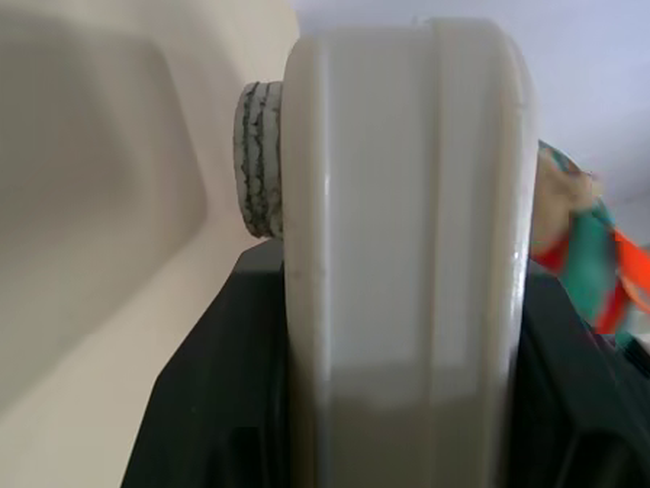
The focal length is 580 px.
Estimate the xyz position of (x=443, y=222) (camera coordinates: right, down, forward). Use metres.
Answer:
(0.013, -0.002, 0.062)

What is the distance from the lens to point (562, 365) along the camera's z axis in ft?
0.202

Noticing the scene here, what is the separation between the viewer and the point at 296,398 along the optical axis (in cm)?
6.6

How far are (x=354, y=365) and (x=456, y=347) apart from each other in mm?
11

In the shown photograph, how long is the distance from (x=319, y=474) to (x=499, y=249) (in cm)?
3.3

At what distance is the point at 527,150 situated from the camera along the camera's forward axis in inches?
2.45

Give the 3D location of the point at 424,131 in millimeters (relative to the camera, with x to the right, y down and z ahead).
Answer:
(11, -12, 63)

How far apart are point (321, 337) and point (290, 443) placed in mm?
14

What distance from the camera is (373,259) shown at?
6.3cm

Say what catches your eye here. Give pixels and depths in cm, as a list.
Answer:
- box (402, 278): 6.3 cm

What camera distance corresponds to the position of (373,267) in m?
0.063

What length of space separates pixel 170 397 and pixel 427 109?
41 millimetres

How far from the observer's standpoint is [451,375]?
6.4cm

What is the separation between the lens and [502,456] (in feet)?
0.216

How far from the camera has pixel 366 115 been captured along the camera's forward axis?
6.3 centimetres
